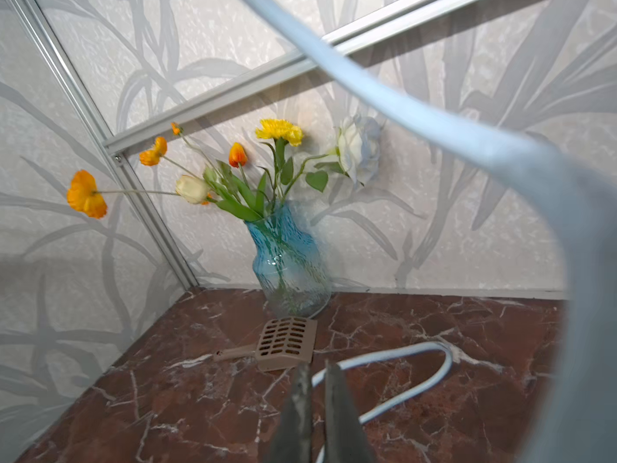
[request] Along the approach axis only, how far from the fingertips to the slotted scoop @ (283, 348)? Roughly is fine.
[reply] 26 centimetres
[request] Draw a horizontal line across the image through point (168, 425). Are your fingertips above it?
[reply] yes
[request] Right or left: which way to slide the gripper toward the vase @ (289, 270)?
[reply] left
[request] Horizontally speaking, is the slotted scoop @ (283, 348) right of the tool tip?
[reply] no
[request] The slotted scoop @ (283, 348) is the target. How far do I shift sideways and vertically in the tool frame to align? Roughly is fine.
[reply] left: 5 centimetres / down: 31 centimetres
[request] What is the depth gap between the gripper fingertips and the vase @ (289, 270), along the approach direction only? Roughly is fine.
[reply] 35 centimetres
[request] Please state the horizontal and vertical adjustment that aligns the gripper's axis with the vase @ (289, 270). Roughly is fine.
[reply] left: 5 centimetres / down: 24 centimetres
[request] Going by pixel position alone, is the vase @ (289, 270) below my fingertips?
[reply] no
